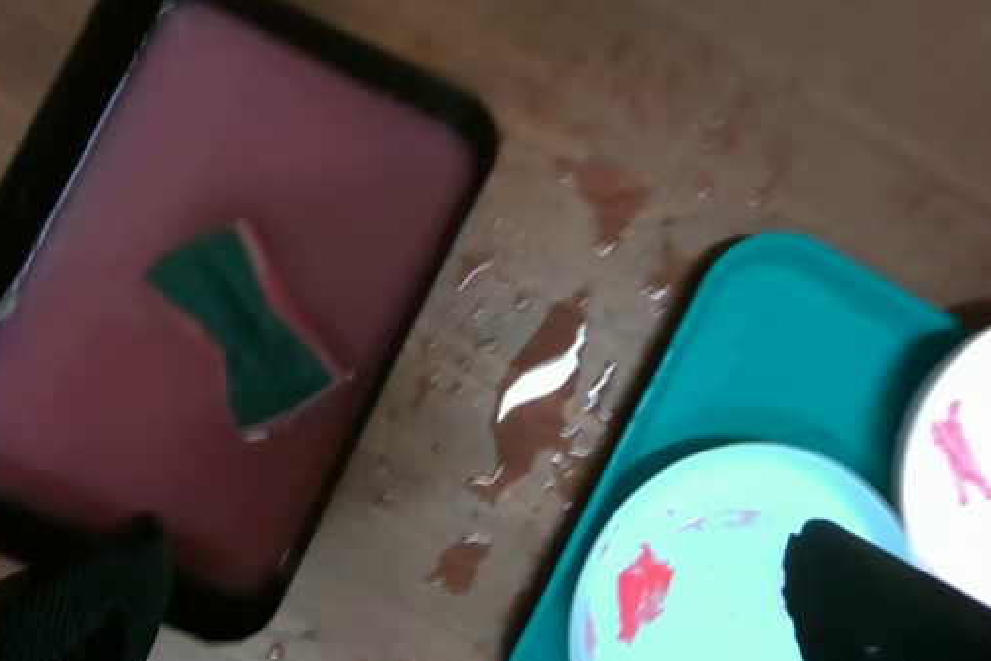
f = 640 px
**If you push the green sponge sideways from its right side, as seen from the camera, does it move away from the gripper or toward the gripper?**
away from the gripper

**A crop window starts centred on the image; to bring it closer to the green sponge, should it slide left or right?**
left

